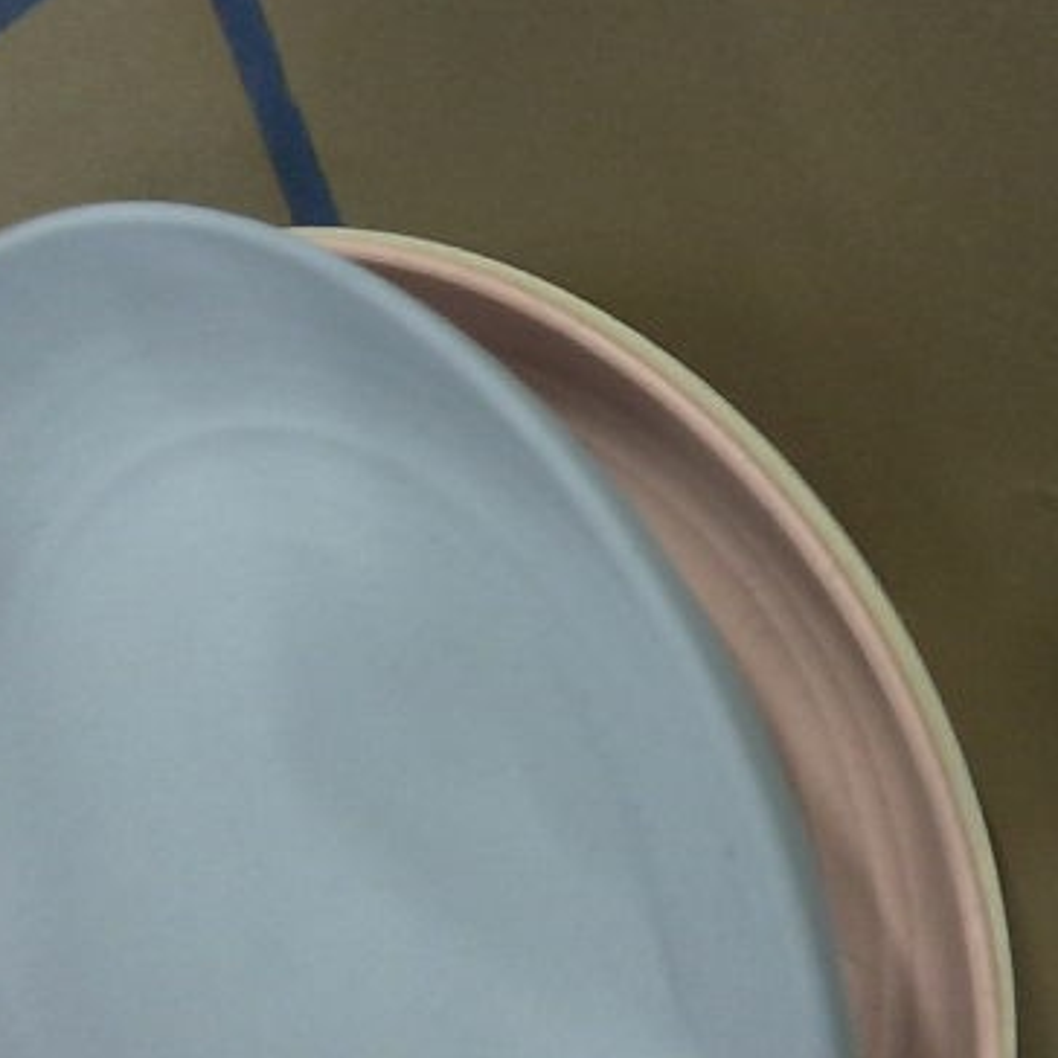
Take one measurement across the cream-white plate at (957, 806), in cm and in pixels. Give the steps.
Actual span: about 14.2 cm
Opposite edges: (487, 259), (1016, 1049)
Apparent span = sqrt((1016 - 487)^2 + (1049 - 259)^2) = 951 px
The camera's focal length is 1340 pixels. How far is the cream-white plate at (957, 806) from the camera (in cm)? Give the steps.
Depth = focal length * actual span / apparent span = 1340 * 14.2 / 951 = 20.0 cm
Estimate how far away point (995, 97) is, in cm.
19.6
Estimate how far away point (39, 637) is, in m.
0.227
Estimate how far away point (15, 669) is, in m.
0.229
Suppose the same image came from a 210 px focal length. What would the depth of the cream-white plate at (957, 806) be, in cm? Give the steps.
Depth = focal length * actual span / apparent span = 210 * 14.2 / 951 = 3.1 cm
